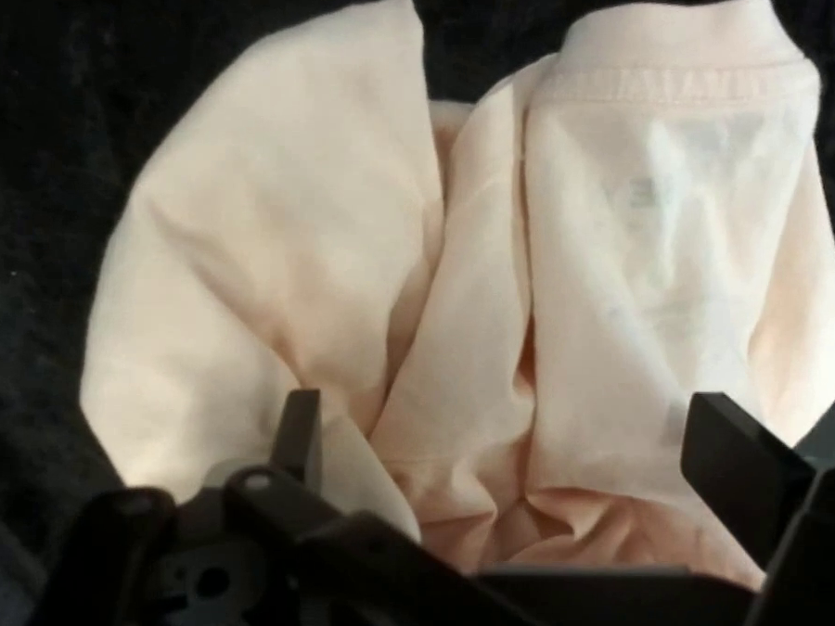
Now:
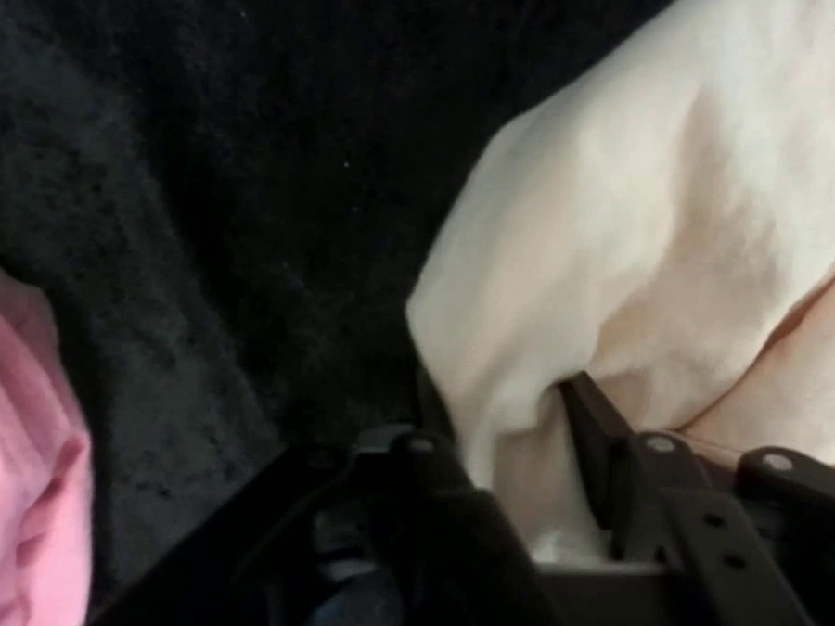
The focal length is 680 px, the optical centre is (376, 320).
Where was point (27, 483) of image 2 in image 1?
out of view
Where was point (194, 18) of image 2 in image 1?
out of view
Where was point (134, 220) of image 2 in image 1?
out of view
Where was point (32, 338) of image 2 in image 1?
out of view
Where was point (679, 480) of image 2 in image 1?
on the gripper
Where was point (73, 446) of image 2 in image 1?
out of view
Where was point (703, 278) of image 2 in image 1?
[307, 313]
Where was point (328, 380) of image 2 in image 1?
[48, 467]
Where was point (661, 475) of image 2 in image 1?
on the gripper
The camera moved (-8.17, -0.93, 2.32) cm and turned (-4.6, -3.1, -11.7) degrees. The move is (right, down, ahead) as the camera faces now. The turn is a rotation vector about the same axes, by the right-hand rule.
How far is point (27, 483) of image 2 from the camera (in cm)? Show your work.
Match in image 1: out of view, so can't triangulate
Estimated depth ~ 15.7 cm
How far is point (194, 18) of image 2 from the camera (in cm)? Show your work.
Match in image 1: out of view, so can't triangulate
Estimated depth ~ 16.8 cm
